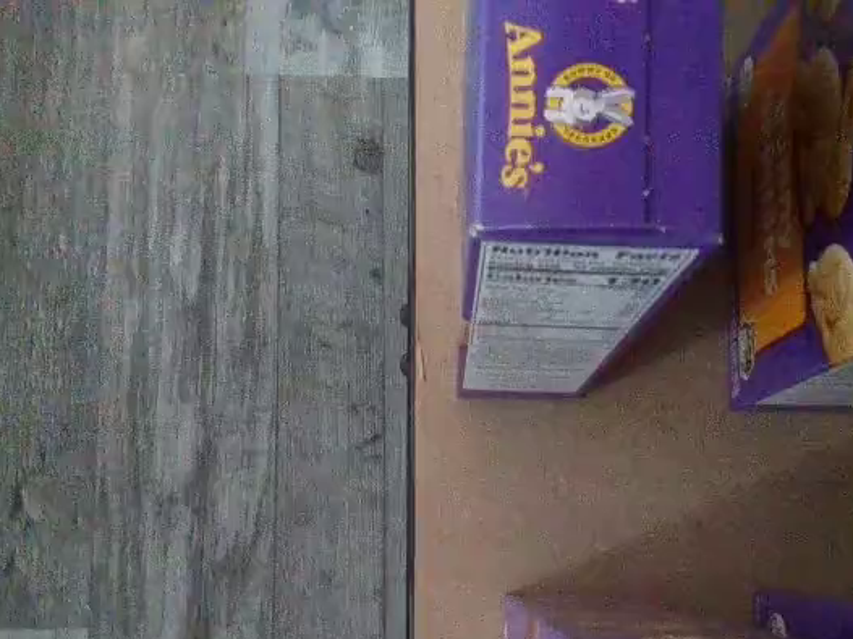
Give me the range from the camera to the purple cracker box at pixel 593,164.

approx. 6.9 inches

